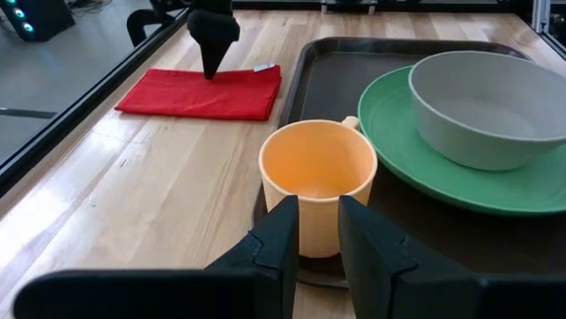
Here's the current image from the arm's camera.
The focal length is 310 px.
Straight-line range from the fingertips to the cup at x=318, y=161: seventeen centimetres.
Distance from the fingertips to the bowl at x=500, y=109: thirty-seven centimetres.
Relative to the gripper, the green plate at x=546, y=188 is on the right.
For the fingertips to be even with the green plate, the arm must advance seventeen centimetres.
